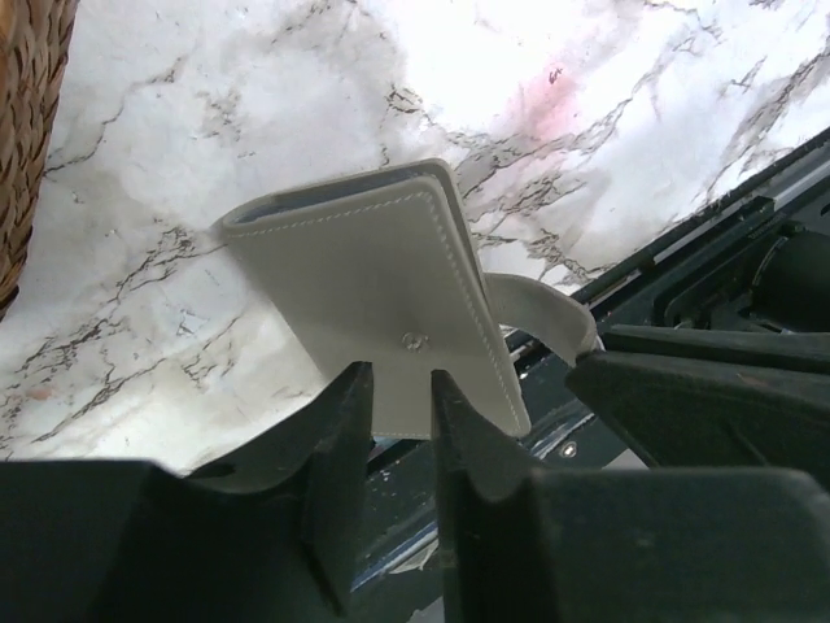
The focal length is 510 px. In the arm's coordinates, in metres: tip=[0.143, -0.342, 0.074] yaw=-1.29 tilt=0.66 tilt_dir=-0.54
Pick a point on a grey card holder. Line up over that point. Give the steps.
Grey card holder: pixel (376, 292)
Where the gripper would land: (359, 343)
Error right in the image ≈ 0.002 m
Error up in the image ≈ 0.022 m
Image right, in the arm's axes = (cos(yaw), sin(yaw)) = (cos(-1.29), sin(-1.29)) = (0.277, -0.961)
Image up, in the arm's axes = (-sin(yaw), cos(yaw)) = (0.961, 0.277)
Move = error right * image right + error up * image up = 0.002 * (0.277, -0.961) + 0.022 * (0.961, 0.277) = (0.022, 0.004) m
Target = tip + move = (0.143, -0.342) + (0.022, 0.004) = (0.165, -0.338) m
Length of the move = sqrt(0.022^2 + 0.004^2) = 0.022 m
Lined up before moving (within 0.02 m)? 0.022 >= 0.02, so no
